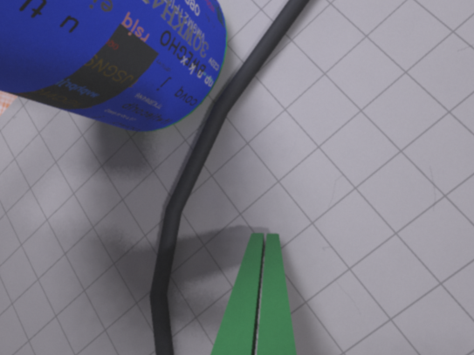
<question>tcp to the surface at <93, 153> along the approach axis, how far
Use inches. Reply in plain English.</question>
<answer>Roughly 1.3 inches.</answer>
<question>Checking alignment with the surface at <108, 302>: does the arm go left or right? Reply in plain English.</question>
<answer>Hmm, left.</answer>
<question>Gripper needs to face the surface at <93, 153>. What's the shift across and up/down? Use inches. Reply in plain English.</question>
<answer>3.0 inches to the left and 0.8 inches up in the end effector's frame.</answer>
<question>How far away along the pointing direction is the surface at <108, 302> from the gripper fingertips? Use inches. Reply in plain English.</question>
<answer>Approx. 0.2 inches.</answer>
